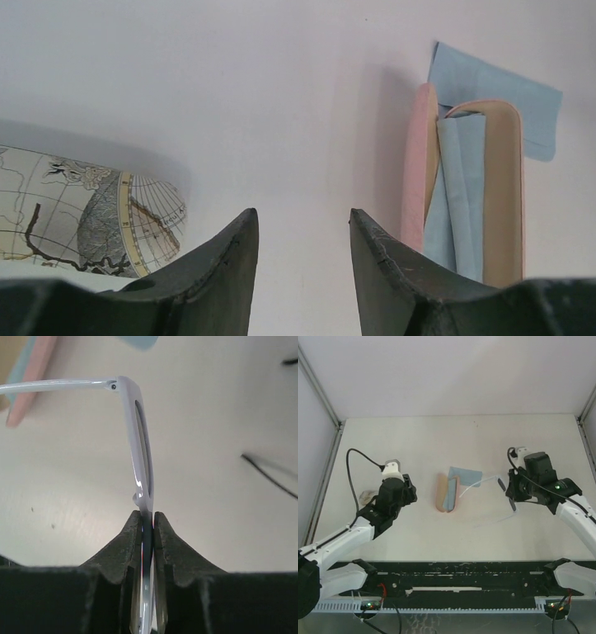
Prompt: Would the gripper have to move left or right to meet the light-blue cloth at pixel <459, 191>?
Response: That's right.

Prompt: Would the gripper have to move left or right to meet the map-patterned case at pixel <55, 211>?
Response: That's left.

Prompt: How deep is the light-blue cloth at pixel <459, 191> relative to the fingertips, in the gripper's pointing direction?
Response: Around 82 millimetres forward.

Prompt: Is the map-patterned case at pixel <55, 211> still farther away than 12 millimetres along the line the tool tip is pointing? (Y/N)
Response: Y

